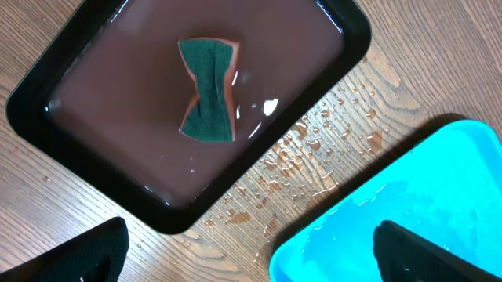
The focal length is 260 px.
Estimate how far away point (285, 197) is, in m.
0.294
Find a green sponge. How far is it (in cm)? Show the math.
Pixel: (209, 89)
Opposite edges: (208, 37), (208, 142)
Size in pixels = 142 − 37 = 105 px
True size ≈ 9.0 cm
Distance from the camera = focal length × true size ÷ size in pixels = 260 × 9.0 ÷ 105 = 22.3 cm
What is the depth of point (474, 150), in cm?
29.2
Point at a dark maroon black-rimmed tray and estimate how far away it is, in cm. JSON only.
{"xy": [31, 117], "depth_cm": 22.8}
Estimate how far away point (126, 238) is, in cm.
9.7
